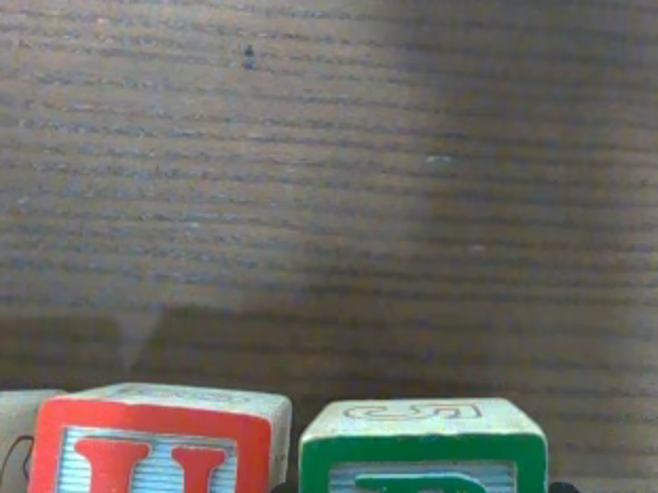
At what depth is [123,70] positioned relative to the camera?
128 mm

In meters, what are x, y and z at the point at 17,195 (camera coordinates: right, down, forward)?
(-0.053, -0.008, 0.125)

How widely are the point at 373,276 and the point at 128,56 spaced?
0.058 meters

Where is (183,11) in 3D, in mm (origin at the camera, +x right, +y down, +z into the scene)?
(-25, -42, 129)

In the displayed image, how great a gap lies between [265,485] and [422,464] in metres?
0.022

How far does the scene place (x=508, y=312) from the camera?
4.72 inches

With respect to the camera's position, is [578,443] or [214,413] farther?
[578,443]

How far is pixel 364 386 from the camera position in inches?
4.69

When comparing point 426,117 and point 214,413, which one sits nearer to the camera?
point 214,413

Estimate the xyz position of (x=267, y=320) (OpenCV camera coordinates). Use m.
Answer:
(-0.010, 0.013, 0.121)

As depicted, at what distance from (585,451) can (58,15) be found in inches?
4.76

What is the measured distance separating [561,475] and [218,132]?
0.282 feet

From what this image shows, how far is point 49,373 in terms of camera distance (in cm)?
12.1

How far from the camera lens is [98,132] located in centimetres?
12.6

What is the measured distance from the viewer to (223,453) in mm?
88

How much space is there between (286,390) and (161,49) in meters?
0.064

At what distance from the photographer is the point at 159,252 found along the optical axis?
0.123 m

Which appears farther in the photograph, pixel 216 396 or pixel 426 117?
pixel 426 117

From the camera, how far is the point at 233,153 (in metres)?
0.125

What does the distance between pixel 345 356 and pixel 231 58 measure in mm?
57

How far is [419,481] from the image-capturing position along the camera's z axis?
0.077 metres
